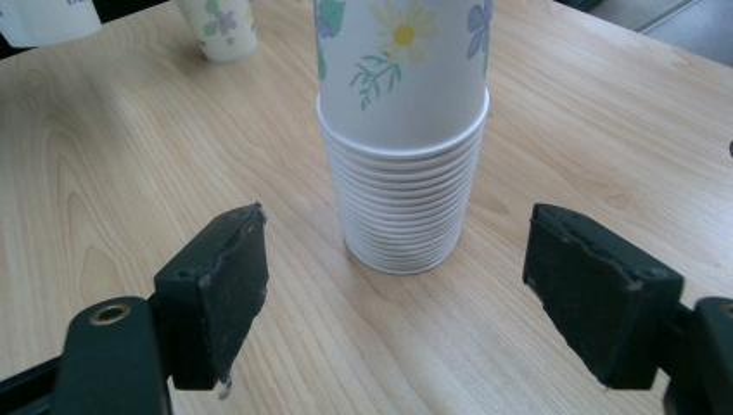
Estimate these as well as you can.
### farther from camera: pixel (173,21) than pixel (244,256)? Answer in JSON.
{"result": true}

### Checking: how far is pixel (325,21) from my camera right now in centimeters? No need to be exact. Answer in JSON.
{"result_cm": 12}

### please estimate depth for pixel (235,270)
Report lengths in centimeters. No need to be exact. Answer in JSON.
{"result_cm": 8}

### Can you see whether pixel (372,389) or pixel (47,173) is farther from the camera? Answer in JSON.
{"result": "pixel (47,173)"}

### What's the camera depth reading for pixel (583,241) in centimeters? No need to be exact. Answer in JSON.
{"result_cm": 8}

